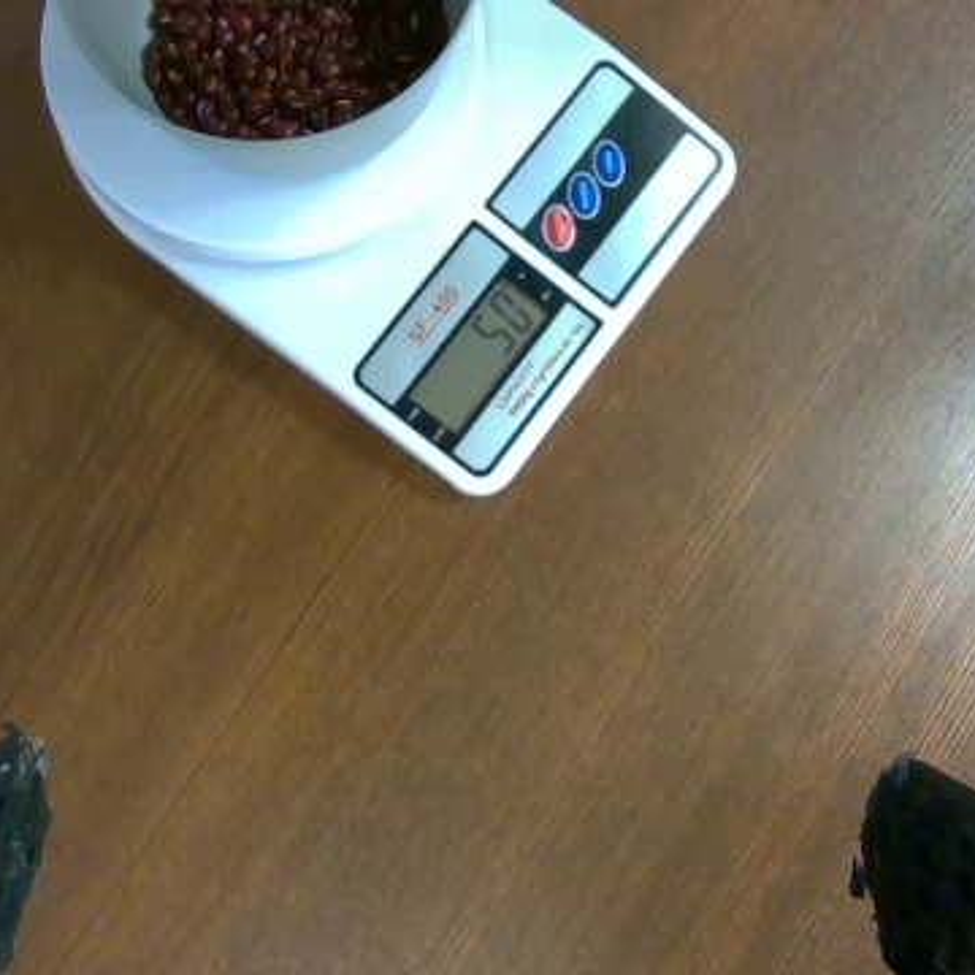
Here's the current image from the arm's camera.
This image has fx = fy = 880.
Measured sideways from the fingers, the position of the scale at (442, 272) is 0.009 meters to the left.
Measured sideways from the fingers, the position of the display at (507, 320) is 0.012 meters to the right.
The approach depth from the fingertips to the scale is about 0.223 meters.
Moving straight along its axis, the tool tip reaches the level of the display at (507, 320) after 0.219 meters.
